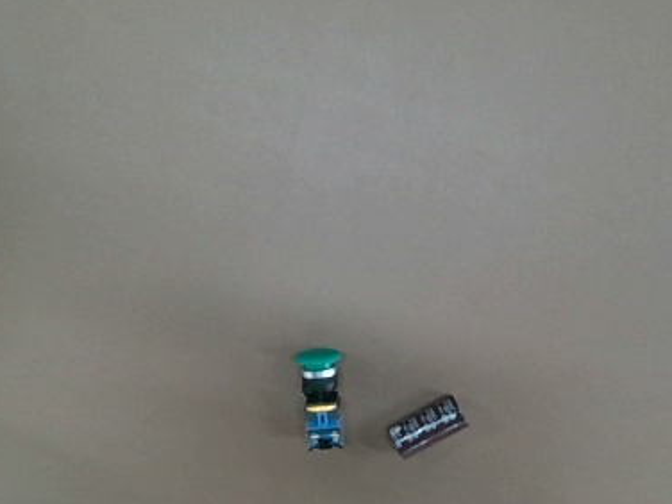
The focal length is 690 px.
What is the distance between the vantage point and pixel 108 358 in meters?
0.588

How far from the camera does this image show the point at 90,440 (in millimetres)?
593

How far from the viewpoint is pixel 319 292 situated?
0.581m

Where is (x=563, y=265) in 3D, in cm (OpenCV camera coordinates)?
(19.0, 1.2, 57.6)

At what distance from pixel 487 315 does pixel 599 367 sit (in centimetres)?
10.6

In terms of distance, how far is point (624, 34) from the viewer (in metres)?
0.563

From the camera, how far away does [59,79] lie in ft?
1.884

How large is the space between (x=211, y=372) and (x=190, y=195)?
0.151 meters

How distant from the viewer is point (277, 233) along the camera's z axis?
1.899ft

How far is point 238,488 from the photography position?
593 millimetres

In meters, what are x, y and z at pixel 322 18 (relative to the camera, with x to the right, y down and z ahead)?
(-0.011, -0.188, 0.567)

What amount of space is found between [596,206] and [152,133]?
371 mm

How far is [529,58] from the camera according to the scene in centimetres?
56.6

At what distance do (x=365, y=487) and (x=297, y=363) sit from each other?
0.430ft

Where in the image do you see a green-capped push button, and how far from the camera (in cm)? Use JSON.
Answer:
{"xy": [320, 401], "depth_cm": 55.3}

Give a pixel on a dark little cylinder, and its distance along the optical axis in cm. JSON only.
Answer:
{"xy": [428, 426], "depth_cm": 56.2}
